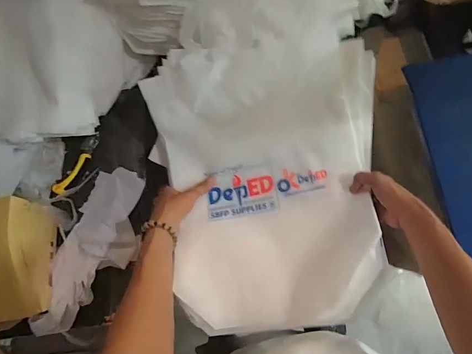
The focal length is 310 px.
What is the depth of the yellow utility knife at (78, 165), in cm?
66.2
